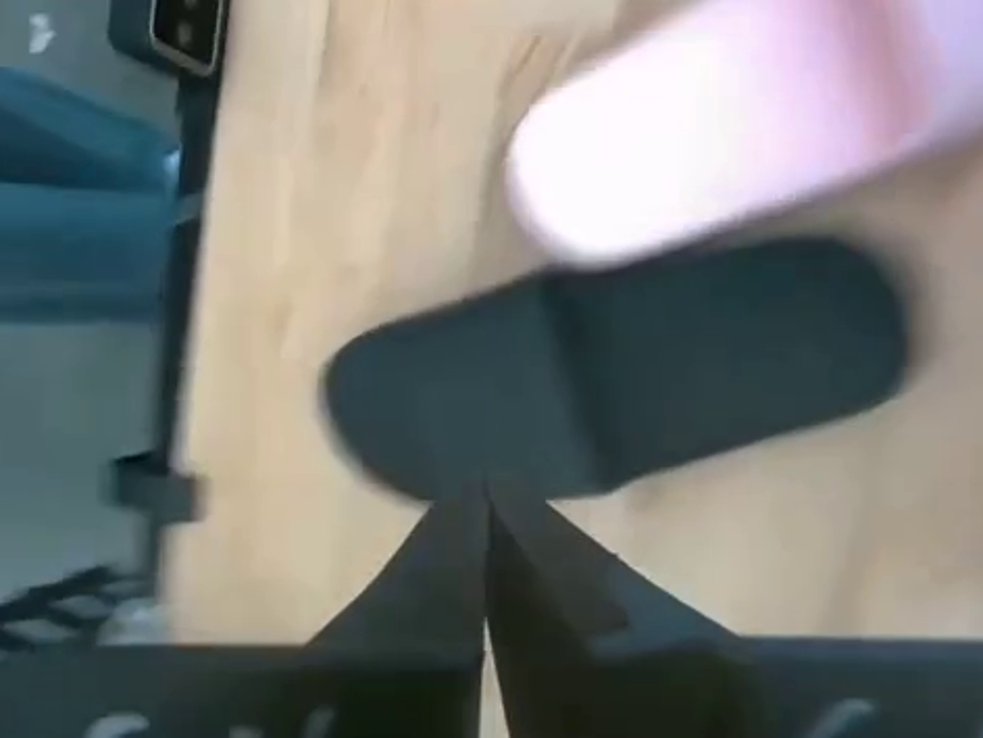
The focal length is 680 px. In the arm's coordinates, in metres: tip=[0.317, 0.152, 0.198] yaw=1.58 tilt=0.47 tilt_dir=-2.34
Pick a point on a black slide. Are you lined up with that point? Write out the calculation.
Black slide: at (627, 397)
Spot straight below the gripper: (599, 406)
Error right in the image ~ 0.012 m
Error up in the image ~ 0.005 m
Image right, in the arm's axes = (cos(yaw), sin(yaw)) = (cos(1.58), sin(1.58)) = (-0.009, 1.000)
Image up, in the arm's axes = (-sin(yaw), cos(yaw)) = (-1.000, -0.009)
Move = error right * image right + error up * image up = 0.012 * (-0.009, 1.000) + 0.005 * (-1.000, -0.009) = (-0.005, 0.012) m
New position = tip + move = (0.317, 0.152) + (-0.005, 0.012) = (0.312, 0.164) m
Distance to move = sqrt((-0.005)**2 + 0.012**2) = 0.013 m
Lined up (within 0.02 m)? 0.013 < 0.02, so yes
